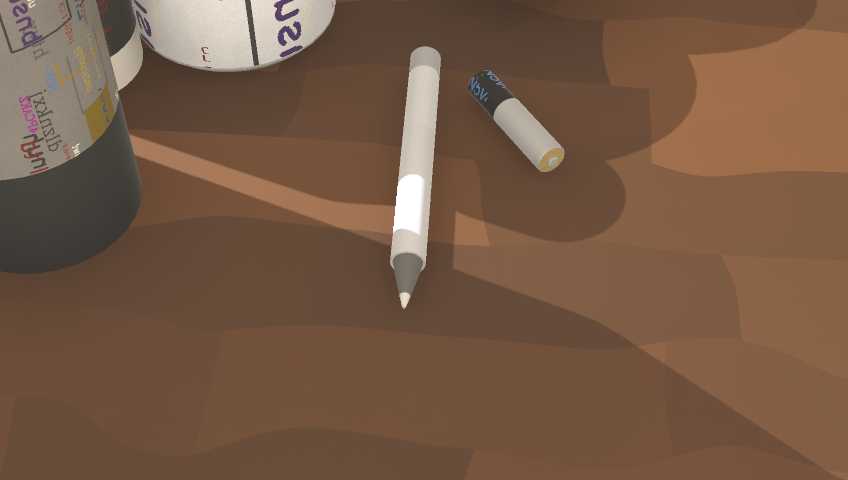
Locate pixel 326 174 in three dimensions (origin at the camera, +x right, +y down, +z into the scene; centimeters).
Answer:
(-3.2, -2.1, 38.5)

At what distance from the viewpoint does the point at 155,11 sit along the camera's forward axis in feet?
1.321

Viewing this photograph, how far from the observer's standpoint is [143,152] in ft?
1.285

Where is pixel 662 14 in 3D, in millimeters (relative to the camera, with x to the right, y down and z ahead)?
(89, -84, 441)

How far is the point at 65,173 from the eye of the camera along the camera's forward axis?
0.334 metres

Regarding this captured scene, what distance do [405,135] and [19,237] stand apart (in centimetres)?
12.3

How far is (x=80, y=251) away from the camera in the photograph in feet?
1.169

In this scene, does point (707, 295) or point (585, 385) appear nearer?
point (585, 385)

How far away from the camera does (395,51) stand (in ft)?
1.399

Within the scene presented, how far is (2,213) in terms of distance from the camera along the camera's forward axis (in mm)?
337

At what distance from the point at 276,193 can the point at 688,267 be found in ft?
0.430

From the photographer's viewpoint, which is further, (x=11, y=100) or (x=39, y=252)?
(x=39, y=252)

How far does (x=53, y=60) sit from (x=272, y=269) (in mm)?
90

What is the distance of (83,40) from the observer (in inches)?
12.48

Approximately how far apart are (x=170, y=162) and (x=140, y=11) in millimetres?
60

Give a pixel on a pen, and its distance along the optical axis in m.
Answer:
[415, 171], 0.371 m

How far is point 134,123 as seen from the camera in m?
0.401

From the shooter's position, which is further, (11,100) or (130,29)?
(130,29)
